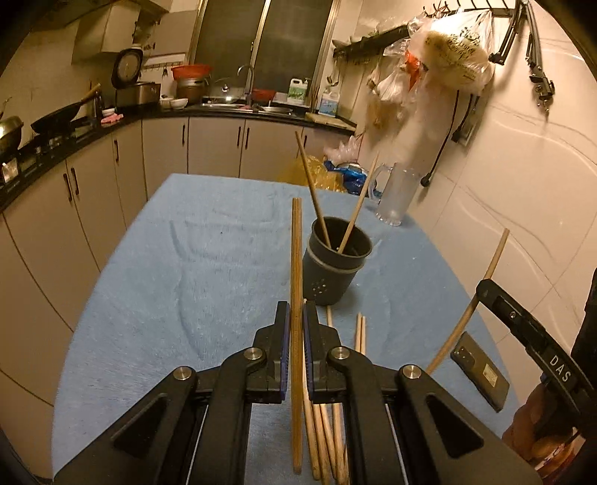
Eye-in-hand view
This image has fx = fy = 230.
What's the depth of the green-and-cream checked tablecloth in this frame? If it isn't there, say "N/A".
N/A
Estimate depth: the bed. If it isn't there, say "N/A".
N/A
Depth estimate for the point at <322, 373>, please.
0.070 m.
